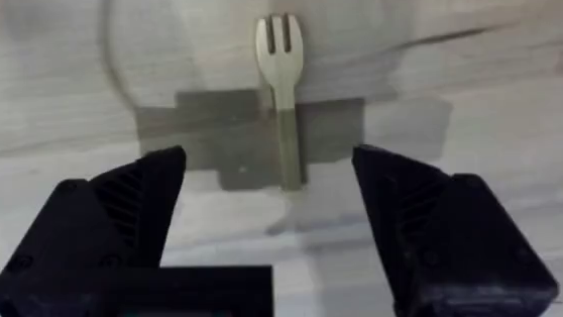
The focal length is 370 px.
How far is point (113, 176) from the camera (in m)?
0.170
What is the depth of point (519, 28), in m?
0.208
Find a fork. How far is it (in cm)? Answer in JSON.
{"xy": [283, 86], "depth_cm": 21.0}
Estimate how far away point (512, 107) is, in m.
0.228
